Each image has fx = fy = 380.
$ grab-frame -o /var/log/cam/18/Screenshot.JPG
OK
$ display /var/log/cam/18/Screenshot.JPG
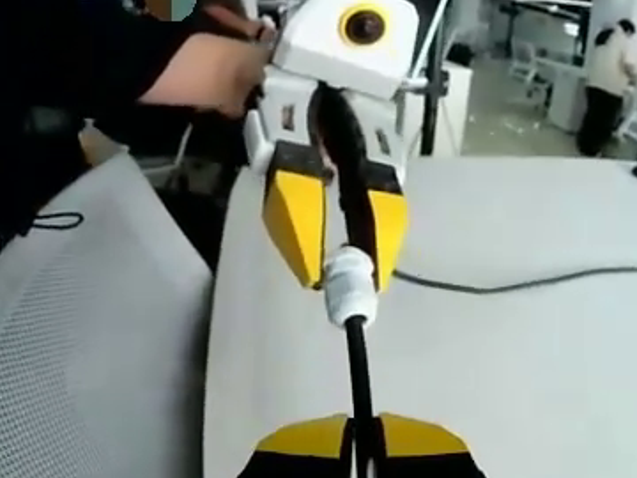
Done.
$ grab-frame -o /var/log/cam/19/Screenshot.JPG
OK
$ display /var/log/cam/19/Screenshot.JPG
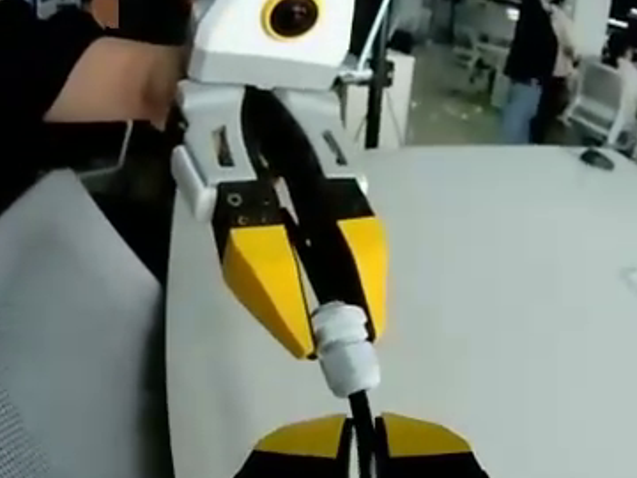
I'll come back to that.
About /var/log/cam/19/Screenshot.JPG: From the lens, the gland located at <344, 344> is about 5 inches away.
